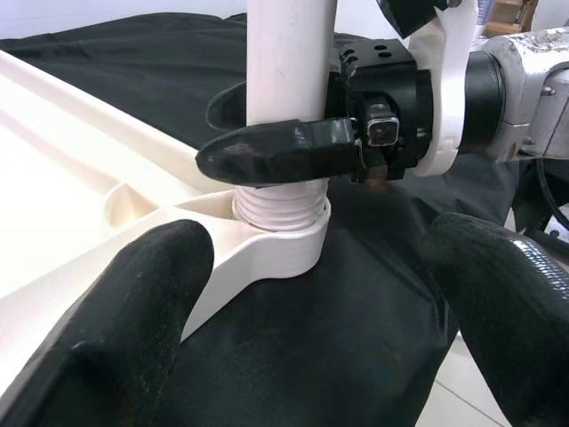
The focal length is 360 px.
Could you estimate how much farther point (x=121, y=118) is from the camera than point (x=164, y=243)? 16.9 centimeters.
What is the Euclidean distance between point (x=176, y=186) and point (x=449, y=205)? 18.9 centimeters.
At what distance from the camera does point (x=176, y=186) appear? 21.8 centimeters.
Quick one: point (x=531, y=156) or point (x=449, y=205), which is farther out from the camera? Point (x=449, y=205).
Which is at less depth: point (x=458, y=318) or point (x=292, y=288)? Point (x=458, y=318).
